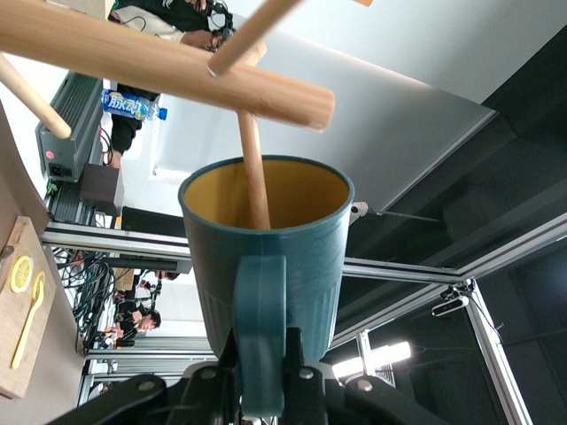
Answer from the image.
Say the depth of the loop handle @ (259, 332). Report lengths in centimeters.
11.5
Say the depth of the surface at (204, 169). Report lengths in centimeters.
16.2
Say the depth of the surface at (513, 45). Report lengths in centimeters.
265.8
Say the depth of the surface at (185, 207). Report lengths in centimeters.
13.4
Say the depth of the surface at (65, 98). Report lengths in centimeters.
68.7
Say the depth of the surface at (224, 373). Report lengths in centimeters.
11.9
So how far away from us is the surface at (244, 313) in this picture? Report lengths in centimeters.
11.5
